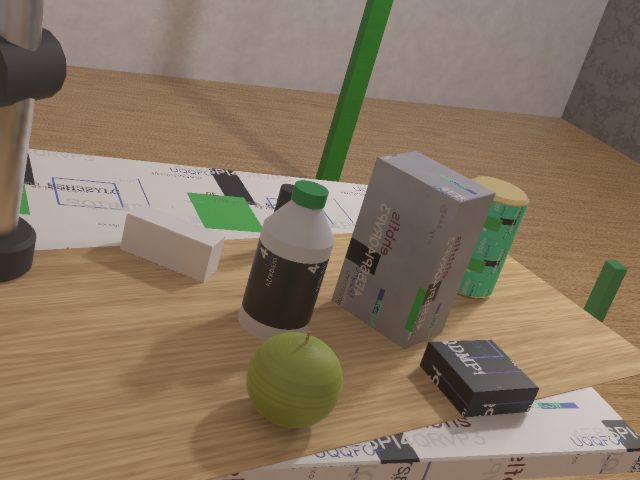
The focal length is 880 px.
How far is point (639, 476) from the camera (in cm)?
186.9
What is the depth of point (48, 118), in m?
2.749
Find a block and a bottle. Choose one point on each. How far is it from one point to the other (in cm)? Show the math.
Block: at (172, 242), depth ≈ 83.5 cm
Bottle: at (288, 265), depth ≈ 74.8 cm
Difference in the image plane ≈ 11.4 cm
Depth difference = 83.5 - 74.8 = 8.7 cm
Straight-line distance = √(difference in the image plane² + depth difference²) = √(11.4² + 8.7²) = 14.3 cm
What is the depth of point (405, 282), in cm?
81.8
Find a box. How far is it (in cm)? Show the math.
Pixel: (411, 246)
Edge pixels: (376, 329), (440, 164)
Apparent size = √((440 - 376)² + (329 - 164)²) = 177 px
True size ≈ 16.8 cm
Distance = focal length × true size / apparent size = 880 × 16.8 / 177 = 83.5 cm
